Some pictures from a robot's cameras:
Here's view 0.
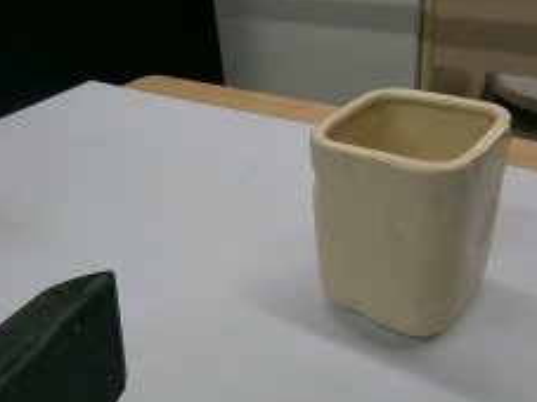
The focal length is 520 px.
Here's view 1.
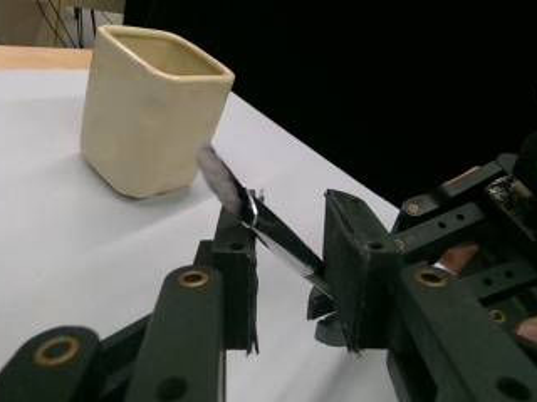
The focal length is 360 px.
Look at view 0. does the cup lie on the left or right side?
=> right
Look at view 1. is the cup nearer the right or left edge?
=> left
